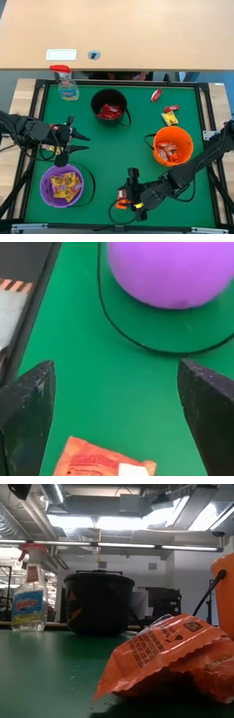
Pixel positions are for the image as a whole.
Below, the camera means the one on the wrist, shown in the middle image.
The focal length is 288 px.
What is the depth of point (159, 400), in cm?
28.4
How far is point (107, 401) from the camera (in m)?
0.285
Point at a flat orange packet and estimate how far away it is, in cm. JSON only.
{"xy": [101, 466], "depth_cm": 22.8}
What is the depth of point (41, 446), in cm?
8.6
